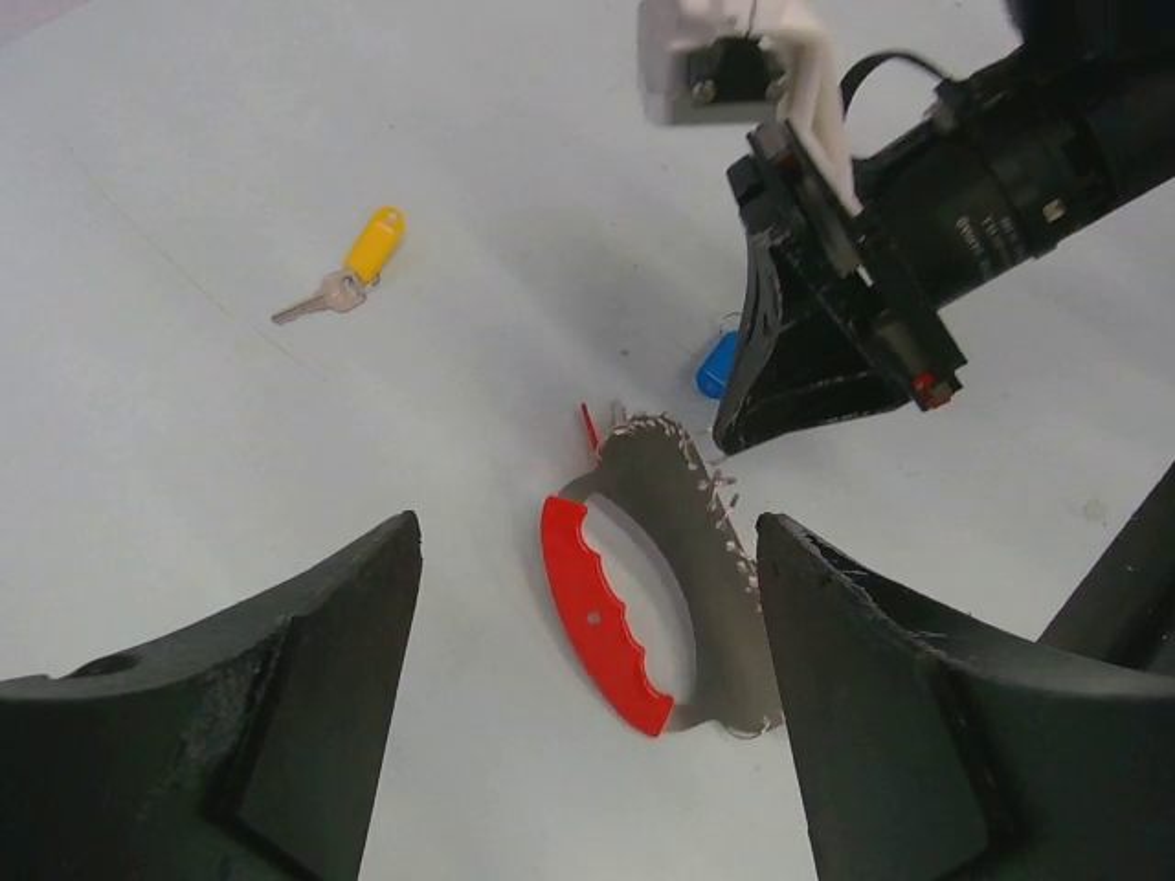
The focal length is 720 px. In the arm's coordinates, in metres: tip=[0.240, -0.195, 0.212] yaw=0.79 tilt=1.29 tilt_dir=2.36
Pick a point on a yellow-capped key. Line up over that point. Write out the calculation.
Yellow-capped key: at (377, 243)
Where the gripper would land: (586, 655)
Offset right in the image: about -0.118 m
Offset up in the image: about 0.222 m
Image right, in the arm's axes = (cos(yaw), sin(yaw)) = (cos(0.79), sin(0.79)) = (0.704, 0.710)
Image up, in the arm's axes = (-sin(yaw), cos(yaw)) = (-0.710, 0.704)
Move = offset right * image right + offset up * image up = -0.118 * (0.704, 0.710) + 0.222 * (-0.710, 0.704) = (-0.241, 0.073) m
New position = tip + move = (0.240, -0.195) + (-0.241, 0.073) = (-0.001, -0.122) m
Distance to move = sqrt((-0.241)^2 + 0.073^2) = 0.252 m
Lined up already (within 0.02 m)? 0.252 >= 0.02, so no
